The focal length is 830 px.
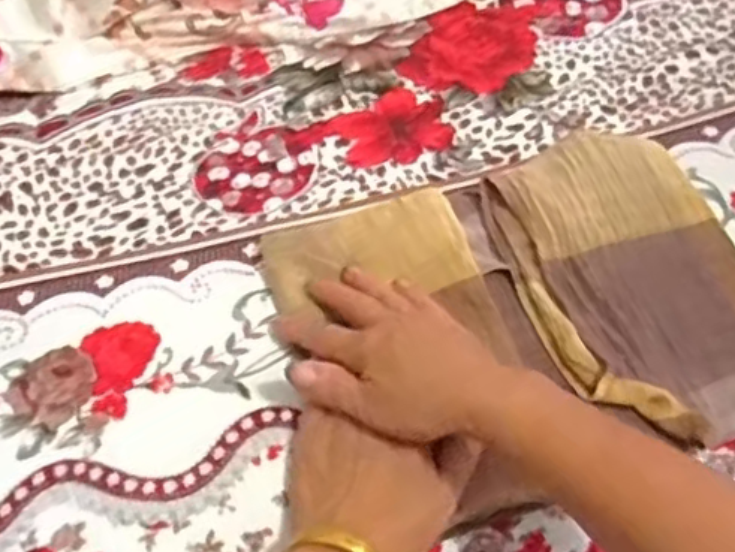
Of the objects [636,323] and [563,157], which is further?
[563,157]

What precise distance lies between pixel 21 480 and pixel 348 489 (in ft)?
0.605

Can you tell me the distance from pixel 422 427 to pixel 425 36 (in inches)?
15.14

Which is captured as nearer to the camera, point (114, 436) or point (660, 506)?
point (660, 506)

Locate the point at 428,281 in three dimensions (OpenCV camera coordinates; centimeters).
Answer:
(3.9, 0.4, 51.5)

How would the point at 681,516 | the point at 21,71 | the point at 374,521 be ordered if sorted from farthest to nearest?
the point at 21,71, the point at 374,521, the point at 681,516

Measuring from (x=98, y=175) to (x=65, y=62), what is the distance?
108 millimetres

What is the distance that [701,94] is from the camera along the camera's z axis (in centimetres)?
61.6

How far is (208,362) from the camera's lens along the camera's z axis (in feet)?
1.647

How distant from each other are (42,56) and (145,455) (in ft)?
1.103

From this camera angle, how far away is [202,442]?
47.2cm

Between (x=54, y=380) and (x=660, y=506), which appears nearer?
(x=660, y=506)

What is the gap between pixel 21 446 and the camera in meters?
0.478

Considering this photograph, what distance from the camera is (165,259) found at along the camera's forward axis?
55.5 centimetres

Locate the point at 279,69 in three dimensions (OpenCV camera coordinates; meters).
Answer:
(-0.070, -0.165, 0.667)

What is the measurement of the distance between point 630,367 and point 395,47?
1.120ft

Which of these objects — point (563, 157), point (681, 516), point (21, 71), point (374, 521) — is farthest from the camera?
point (21, 71)

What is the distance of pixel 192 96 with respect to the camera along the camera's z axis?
645 mm

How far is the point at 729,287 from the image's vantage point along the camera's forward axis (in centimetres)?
49.9

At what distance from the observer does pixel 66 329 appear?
1.715 ft

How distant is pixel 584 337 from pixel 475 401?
120 millimetres

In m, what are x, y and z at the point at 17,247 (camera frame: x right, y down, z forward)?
(-0.233, -0.019, 0.565)

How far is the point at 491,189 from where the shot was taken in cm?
54.3
